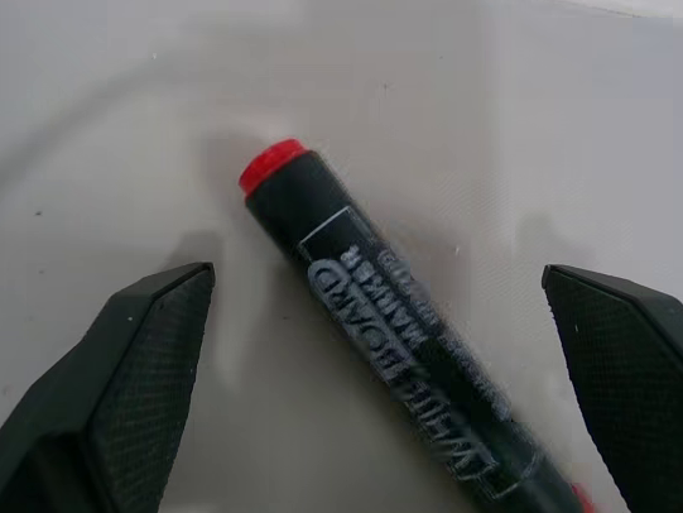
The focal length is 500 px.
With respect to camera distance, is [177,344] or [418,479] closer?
[177,344]

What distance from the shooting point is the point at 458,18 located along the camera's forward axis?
5.38 inches

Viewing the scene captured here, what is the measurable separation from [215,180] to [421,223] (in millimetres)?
49

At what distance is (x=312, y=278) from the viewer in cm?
9.9

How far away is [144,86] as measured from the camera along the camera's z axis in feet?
0.37

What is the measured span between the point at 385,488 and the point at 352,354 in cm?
2.8

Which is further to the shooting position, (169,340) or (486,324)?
(486,324)

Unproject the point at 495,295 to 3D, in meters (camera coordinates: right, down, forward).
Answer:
(0.036, 0.009, 0.117)

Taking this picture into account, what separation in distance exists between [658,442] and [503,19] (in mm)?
118

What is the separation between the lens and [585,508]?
10.1cm

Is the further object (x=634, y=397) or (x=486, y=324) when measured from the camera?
(x=486, y=324)

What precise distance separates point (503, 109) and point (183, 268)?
92 mm

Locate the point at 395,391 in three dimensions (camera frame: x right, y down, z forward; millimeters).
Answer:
(11, 26, 99)

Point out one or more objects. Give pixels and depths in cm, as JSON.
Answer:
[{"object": "red marker", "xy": [403, 355], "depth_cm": 9.6}]

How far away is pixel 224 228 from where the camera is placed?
0.11 m

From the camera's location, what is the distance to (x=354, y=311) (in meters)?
0.10

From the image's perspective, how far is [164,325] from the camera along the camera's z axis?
0.253 feet

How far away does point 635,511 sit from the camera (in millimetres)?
74
